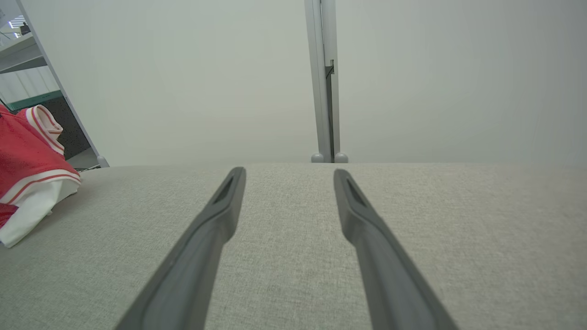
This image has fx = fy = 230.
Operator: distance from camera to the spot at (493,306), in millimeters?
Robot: The z-distance from the camera to the spot at (493,306) is 151 mm.
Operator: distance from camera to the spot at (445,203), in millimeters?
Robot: The z-distance from the camera to the spot at (445,203) is 252 mm.
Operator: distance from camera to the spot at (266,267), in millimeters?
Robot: The z-distance from the camera to the spot at (266,267) is 203 mm.
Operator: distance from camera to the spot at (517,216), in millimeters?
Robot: The z-distance from the camera to the spot at (517,216) is 220 mm.
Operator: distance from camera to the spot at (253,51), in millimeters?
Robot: The z-distance from the camera to the spot at (253,51) is 583 mm.
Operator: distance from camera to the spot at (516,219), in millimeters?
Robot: The z-distance from the camera to the spot at (516,219) is 216 mm.
